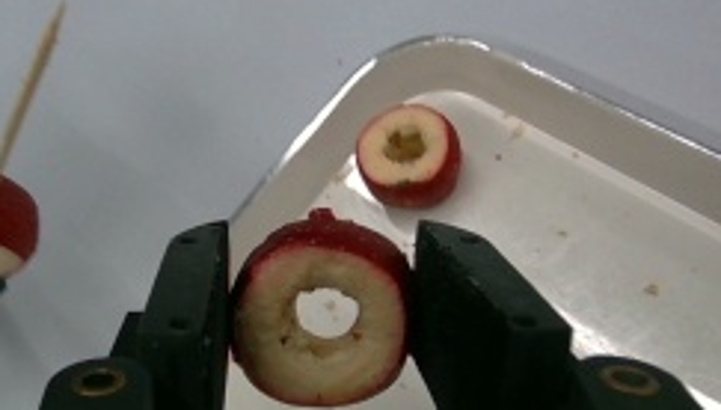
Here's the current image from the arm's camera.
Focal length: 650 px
3D dist the tray at (677, 307) to the point at (663, 176)	3.2 cm
the point at (34, 1) to the point at (630, 349) straight line	31.1 cm
d(the point at (81, 209), the point at (244, 132))	7.6 cm
the point at (571, 108) depth	18.0 cm
